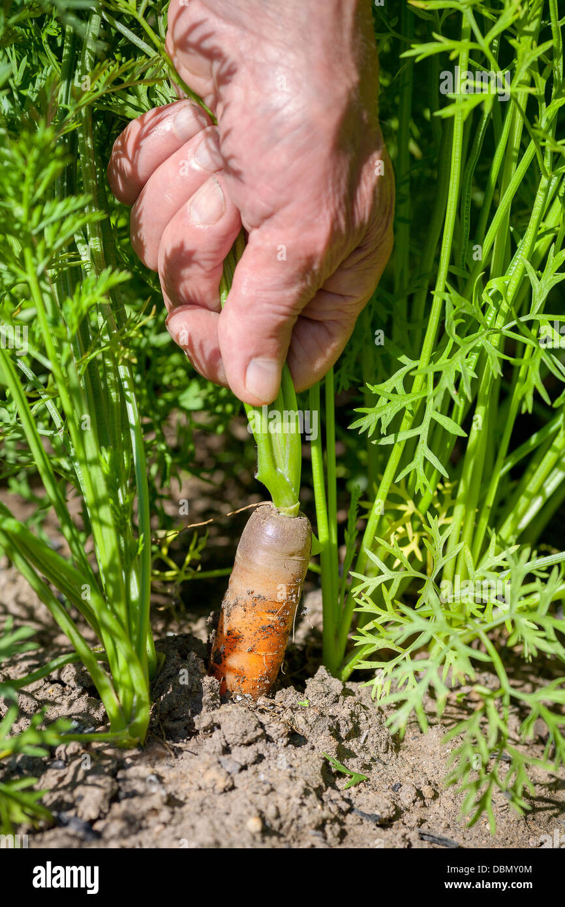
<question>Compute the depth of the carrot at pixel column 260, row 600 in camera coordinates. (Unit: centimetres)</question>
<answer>33.5cm</answer>
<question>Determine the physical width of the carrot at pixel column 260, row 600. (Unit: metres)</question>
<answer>0.027m</answer>
